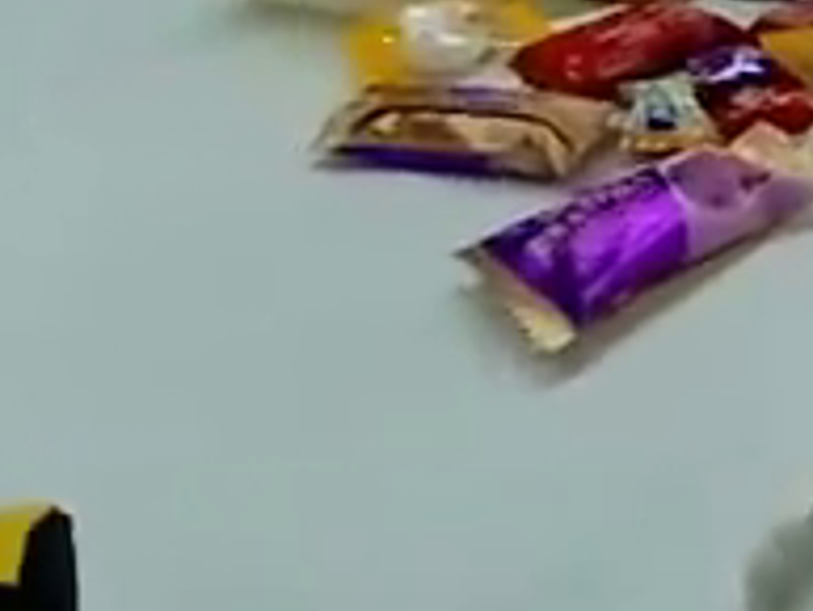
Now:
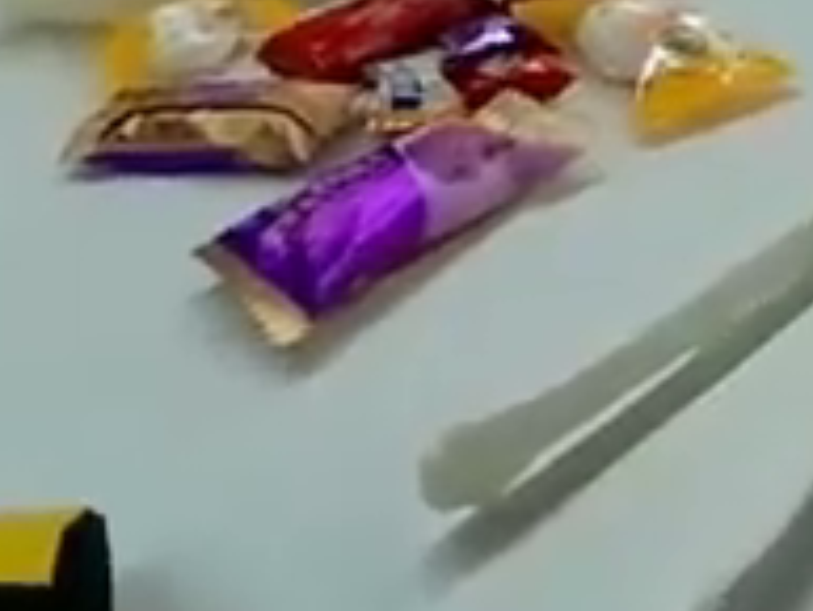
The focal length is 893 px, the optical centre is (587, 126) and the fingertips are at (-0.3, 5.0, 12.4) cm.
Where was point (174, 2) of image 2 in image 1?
[425, 2]
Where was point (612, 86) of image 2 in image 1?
out of view
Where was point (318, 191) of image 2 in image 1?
[584, 207]
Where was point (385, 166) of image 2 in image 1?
[650, 189]
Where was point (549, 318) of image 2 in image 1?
[799, 346]
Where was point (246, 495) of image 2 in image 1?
[504, 495]
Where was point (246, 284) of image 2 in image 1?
[509, 289]
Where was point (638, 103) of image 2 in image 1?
out of view
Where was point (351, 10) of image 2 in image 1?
[603, 26]
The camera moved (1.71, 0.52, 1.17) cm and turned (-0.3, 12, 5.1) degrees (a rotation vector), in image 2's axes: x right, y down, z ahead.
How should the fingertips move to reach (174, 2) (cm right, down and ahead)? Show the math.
Match in image 1: (425, 2)
Lens distortion: too large to triangulate
Estimated depth ≈ 29.8 cm
Right of the camera ≈ -15.0 cm
Down from the camera ≈ -4.5 cm
From the fingertips = (right, down, depth) - fingertips = (-15.0, -4.5, 29.8) - (-0.3, 5.0, 12.4) = (-14.7, -9.5, 17.4) cm
If I closed now, would that point be between the fingertips? no
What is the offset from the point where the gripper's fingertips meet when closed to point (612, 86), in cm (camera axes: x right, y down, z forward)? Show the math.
Match in image 1: out of view, so can't triangulate
Estimated depth ≈ 25.4 cm
Right of the camera = (x - centre x) * depth / focal length = (612 - 587) * 25.4 / 893 = 0.7 cm
Down from the camera = (y - centre y) * depth / focal length = (86 - 126) * 25.4 / 893 = -1.1 cm
From the fingertips = (right, down, depth) - fingertips = (0.7, -1.1, 25.4) - (-0.3, 5.0, 12.4) = (1.0, -6.1, 13.0) cm
If I closed now, would that point be between the fingertips? no
